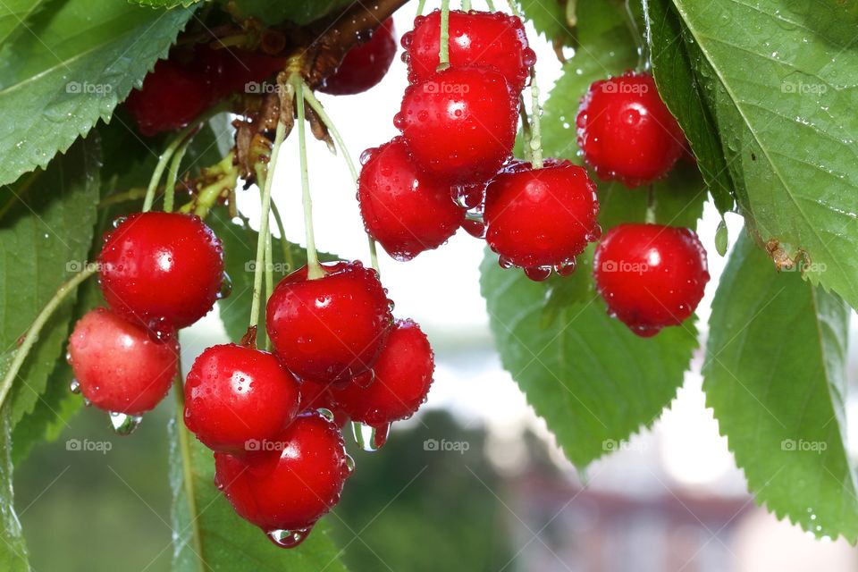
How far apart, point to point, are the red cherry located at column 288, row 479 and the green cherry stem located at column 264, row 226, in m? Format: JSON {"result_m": 0.041}
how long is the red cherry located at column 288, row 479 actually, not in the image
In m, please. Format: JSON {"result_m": 0.020}
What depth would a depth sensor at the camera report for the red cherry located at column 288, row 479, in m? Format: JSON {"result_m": 0.217}
